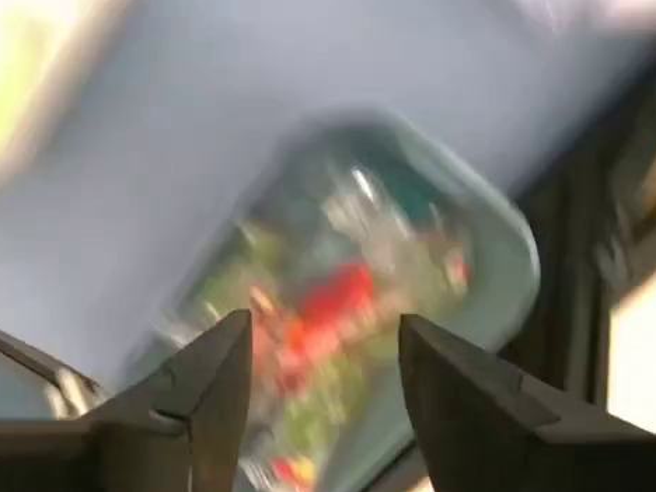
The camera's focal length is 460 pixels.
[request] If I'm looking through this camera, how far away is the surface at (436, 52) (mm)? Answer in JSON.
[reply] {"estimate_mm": 190}
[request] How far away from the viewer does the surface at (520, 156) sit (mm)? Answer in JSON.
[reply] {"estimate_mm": 209}
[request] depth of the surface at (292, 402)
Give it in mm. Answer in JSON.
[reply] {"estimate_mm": 180}
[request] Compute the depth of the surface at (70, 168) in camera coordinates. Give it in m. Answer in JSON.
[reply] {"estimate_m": 0.182}
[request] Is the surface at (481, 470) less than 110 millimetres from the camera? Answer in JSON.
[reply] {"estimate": true}
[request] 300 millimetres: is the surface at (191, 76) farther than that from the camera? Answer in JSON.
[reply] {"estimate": false}
